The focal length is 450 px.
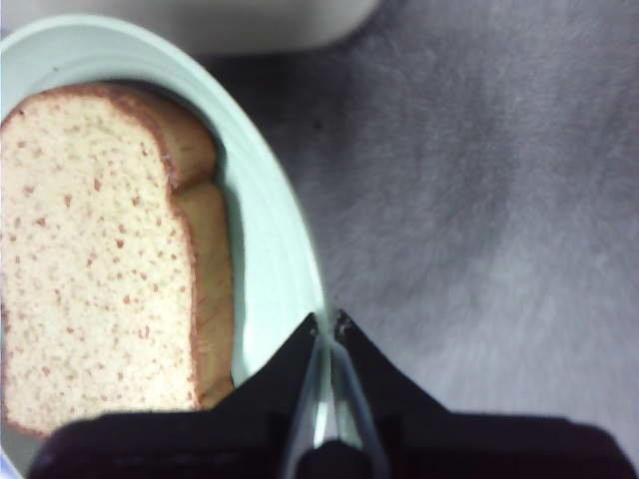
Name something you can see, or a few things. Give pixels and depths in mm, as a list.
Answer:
- bread [90,259]: 171 mm

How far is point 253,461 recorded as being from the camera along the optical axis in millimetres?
54

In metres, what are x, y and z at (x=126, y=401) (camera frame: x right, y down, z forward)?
(-0.078, 0.064, 0.175)

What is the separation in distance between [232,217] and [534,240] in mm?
129

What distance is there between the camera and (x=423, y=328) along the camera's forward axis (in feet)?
0.712

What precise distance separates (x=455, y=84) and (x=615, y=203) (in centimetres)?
8.4

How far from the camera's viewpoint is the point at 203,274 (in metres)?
0.160

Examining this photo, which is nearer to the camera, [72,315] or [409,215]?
[72,315]

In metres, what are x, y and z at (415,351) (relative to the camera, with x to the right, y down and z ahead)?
(0.043, 0.055, 0.219)

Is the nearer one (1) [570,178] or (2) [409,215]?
(1) [570,178]

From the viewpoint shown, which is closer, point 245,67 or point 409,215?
point 409,215

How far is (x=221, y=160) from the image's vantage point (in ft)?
0.542

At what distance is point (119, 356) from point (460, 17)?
205 millimetres

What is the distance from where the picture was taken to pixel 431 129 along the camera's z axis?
0.211 metres

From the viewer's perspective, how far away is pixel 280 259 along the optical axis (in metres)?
0.160

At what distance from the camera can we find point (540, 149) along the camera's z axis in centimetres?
19.4

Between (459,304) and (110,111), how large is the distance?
6.48 inches

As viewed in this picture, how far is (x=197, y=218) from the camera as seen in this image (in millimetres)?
158
